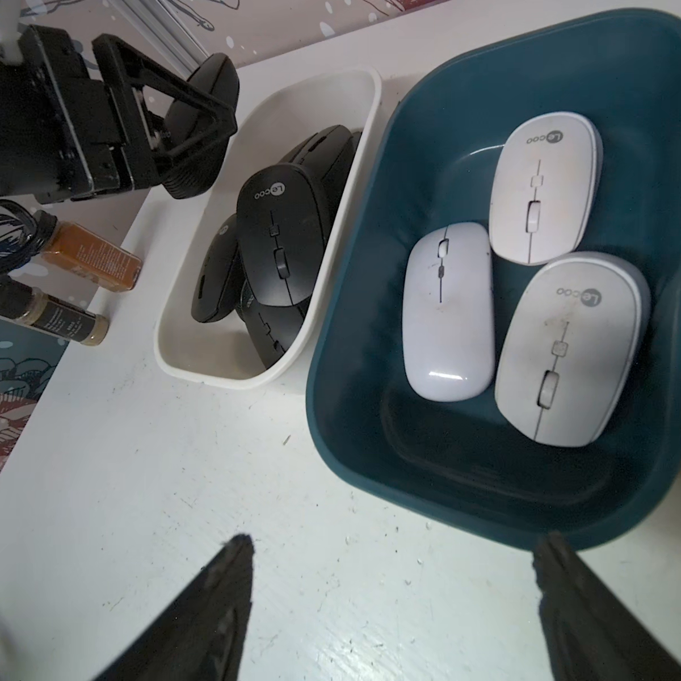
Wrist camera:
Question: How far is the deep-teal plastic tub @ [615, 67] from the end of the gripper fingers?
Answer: 24.2cm

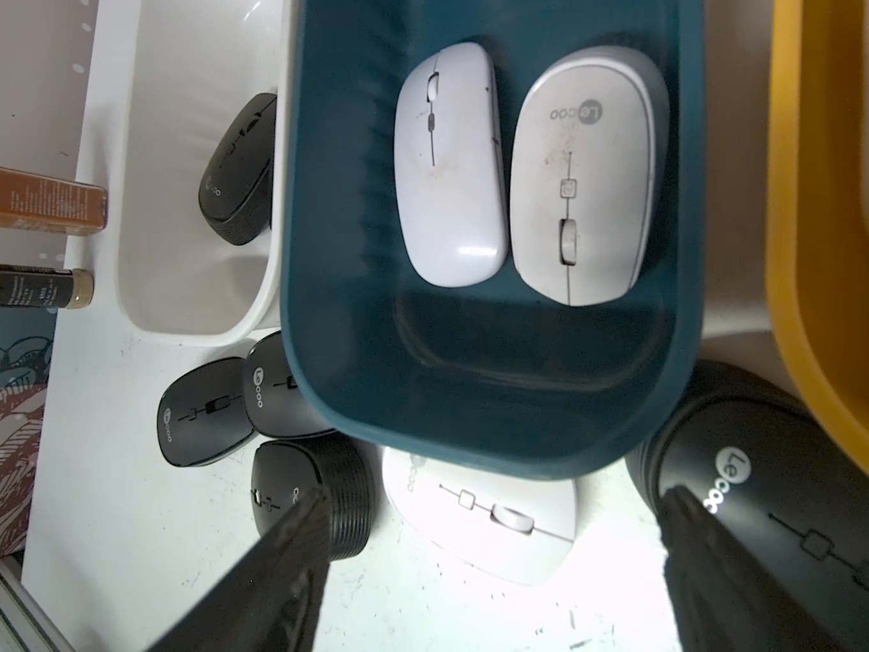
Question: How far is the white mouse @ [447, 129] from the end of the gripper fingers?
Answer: 15.0cm

